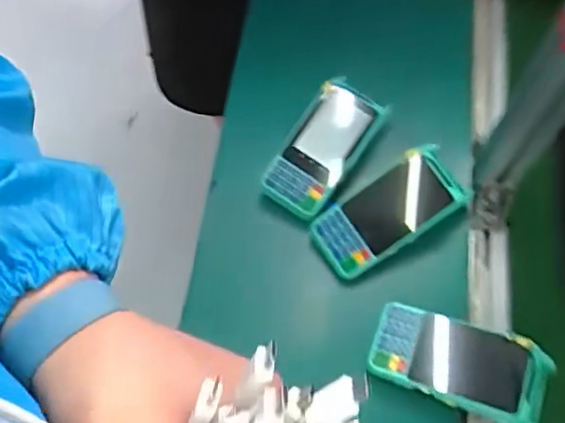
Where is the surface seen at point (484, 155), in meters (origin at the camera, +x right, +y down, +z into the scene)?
(0.213, -0.059, 0.618)

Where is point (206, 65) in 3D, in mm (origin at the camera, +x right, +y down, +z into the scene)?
(-186, -357, 1429)

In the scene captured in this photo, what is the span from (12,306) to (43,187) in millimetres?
54

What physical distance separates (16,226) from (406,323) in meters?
0.42

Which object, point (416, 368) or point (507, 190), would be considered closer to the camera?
point (416, 368)

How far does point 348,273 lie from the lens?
61.7 centimetres

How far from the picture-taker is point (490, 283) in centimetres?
62.7

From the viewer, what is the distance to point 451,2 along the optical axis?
0.87m

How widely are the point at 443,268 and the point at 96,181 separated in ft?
1.58

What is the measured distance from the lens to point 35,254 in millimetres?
237

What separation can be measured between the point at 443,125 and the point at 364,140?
429 mm

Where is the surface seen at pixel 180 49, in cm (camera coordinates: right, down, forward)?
(-24.0, -38.1, 137.3)

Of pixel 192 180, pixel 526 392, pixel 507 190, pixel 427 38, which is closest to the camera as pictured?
pixel 526 392

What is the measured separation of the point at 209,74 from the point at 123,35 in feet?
0.75

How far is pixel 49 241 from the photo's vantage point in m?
0.24

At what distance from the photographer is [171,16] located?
128.7 centimetres

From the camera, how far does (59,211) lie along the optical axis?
0.847ft

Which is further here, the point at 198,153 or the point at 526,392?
the point at 198,153

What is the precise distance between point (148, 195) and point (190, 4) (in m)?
0.71

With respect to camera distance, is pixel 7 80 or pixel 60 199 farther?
pixel 7 80

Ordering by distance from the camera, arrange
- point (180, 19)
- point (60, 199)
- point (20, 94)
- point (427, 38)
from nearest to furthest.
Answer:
point (60, 199) → point (20, 94) → point (427, 38) → point (180, 19)

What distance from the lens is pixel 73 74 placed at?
164.4cm

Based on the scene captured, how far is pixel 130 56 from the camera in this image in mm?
1479
